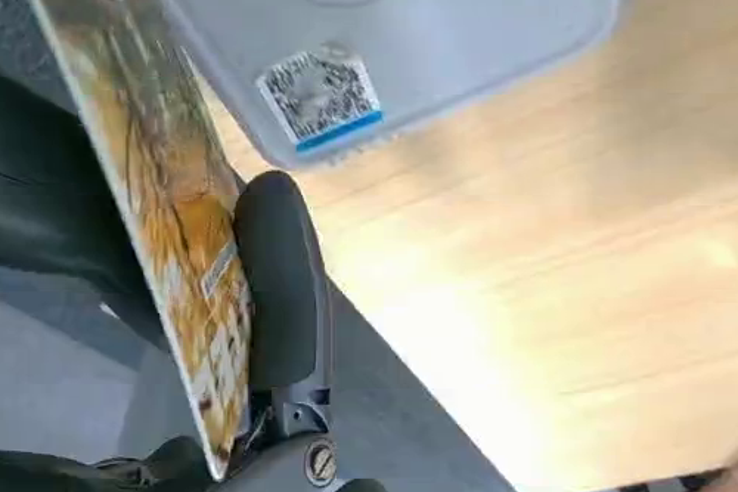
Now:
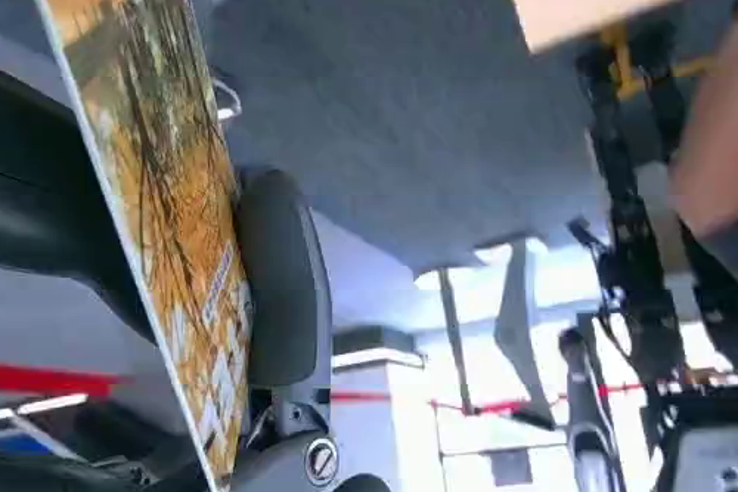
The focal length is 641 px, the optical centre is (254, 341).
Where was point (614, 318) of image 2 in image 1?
out of view
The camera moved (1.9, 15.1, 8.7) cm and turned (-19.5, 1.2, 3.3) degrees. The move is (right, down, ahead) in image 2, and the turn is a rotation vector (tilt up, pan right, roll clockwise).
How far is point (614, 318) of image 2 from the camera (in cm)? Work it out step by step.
Match in image 1: out of view, so can't triangulate
Estimated depth ≈ 170.5 cm
